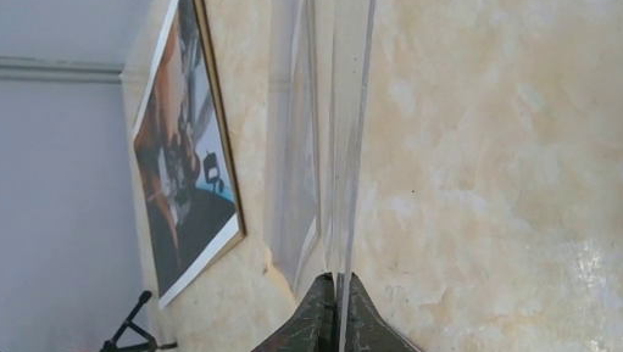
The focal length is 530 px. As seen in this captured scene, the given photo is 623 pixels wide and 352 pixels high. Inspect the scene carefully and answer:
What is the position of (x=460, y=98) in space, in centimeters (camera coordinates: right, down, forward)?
(6.7, -3.5, 23.4)

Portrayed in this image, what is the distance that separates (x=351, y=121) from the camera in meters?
0.311

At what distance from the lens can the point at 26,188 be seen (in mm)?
960

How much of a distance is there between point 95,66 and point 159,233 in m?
0.415

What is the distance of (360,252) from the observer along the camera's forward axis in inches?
12.27

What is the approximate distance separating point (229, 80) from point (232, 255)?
16.6 centimetres

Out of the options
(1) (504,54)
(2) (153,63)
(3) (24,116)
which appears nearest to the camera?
(1) (504,54)

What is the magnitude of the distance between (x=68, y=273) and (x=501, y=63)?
3.059ft

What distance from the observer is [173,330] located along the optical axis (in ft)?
2.539

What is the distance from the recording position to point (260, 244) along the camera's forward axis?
0.454 m

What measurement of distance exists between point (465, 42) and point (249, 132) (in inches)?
10.33

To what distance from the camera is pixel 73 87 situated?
1029 mm

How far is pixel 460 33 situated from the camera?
23.3cm

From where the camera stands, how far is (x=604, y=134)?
17.3 centimetres

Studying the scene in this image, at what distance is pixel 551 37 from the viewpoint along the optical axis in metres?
0.190

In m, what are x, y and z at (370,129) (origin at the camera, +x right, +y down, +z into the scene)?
(0.033, -0.026, 0.297)

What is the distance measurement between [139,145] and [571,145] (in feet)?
2.529

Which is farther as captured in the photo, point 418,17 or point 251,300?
point 251,300

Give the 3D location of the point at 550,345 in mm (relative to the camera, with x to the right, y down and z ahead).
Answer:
(93, 66, 193)

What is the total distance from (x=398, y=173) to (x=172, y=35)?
17.72 inches

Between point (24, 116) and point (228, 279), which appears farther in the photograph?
point (24, 116)

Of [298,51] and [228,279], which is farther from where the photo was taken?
[228,279]

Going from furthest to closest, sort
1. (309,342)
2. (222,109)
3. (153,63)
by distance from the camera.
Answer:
(153,63) > (222,109) > (309,342)
